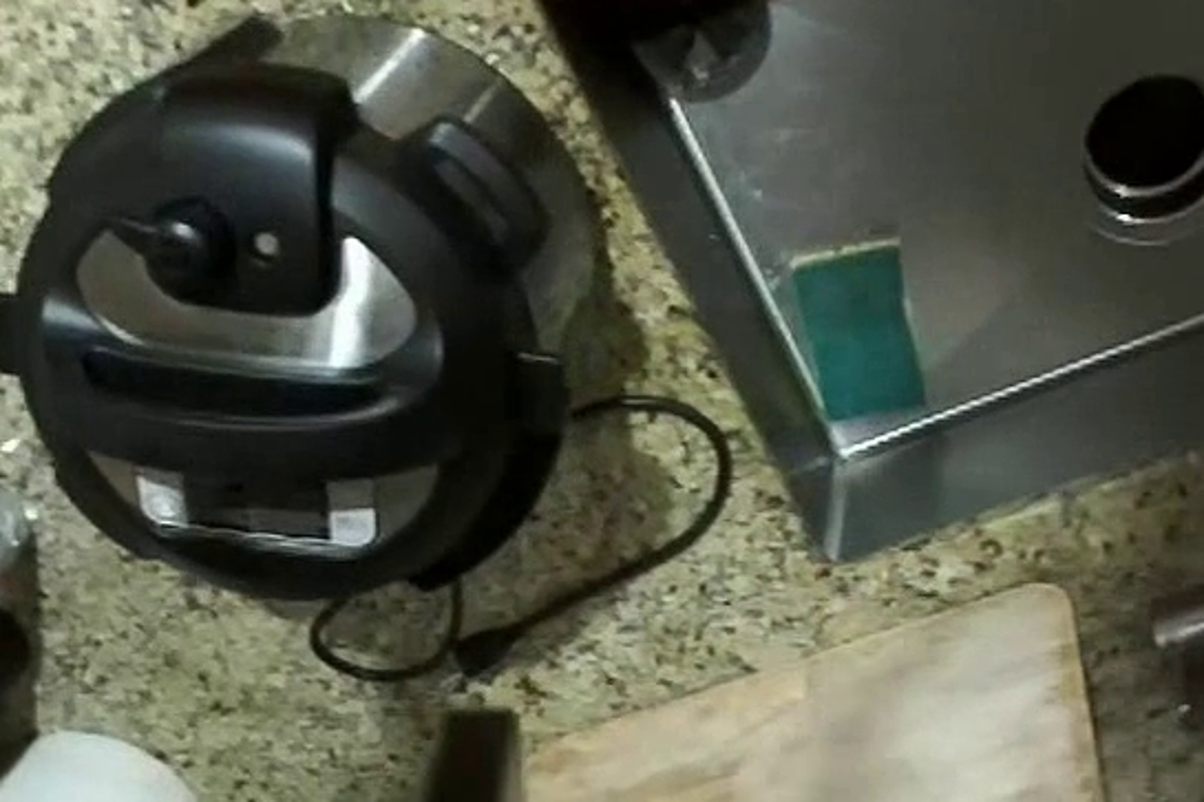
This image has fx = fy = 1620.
Query: Would you mind estimating how wide the green sponge is?
Result: 70 mm
Query: How far is the black pressure cooker from me, looking through this camera?
Result: 660 mm
Query: Can you tell whether the black pressure cooker is broader than 100 mm? Write 1 for yes and 0 for no.
Result: 1
Query: Work out how long the green sponge is.
Result: 115 mm
